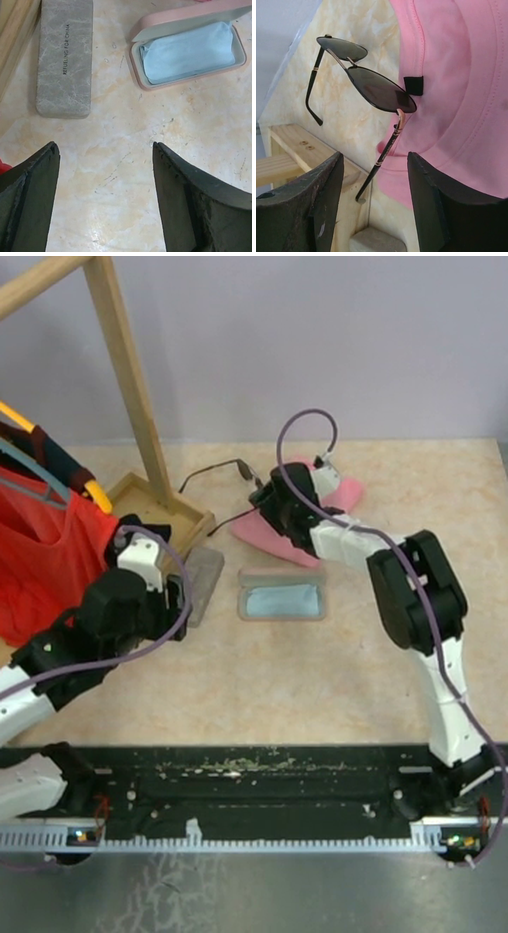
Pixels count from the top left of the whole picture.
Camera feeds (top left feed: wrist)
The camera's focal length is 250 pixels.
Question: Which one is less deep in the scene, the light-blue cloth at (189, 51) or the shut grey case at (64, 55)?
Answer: the shut grey case

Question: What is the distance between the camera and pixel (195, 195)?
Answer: 8.1 centimetres

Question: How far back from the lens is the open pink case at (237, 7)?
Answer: 30.2 centimetres

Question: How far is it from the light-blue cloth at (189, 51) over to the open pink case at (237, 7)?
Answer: 8.2 centimetres

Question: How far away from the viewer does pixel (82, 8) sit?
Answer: 31.6 centimetres

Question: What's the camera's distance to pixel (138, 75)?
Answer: 34.3 centimetres

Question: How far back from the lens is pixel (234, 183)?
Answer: 35.9 centimetres

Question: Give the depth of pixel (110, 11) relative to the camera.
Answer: 36.0 centimetres

